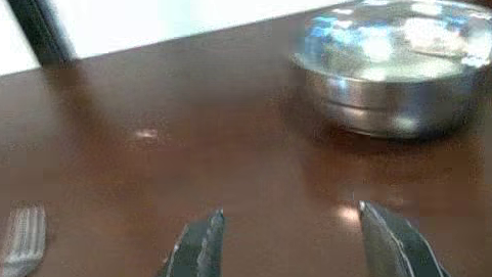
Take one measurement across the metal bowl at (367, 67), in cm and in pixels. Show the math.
Real span ~ 12.1 cm
Opposite edges: (303, 67), (486, 67)
Span in the image = 486 - 303 = 183 px
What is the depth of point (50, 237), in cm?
28.1
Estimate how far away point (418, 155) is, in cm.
28.4
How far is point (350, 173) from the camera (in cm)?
28.3
